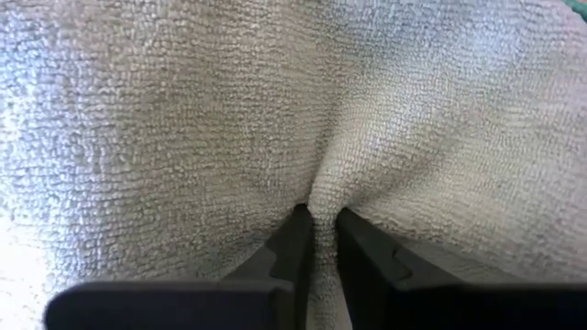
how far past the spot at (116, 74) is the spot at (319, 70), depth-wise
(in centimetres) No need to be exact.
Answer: Roughly 3 cm farther from the camera.
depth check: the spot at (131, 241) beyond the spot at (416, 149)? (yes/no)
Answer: no
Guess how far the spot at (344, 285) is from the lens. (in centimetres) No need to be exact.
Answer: It's roughly 9 cm from the lens.
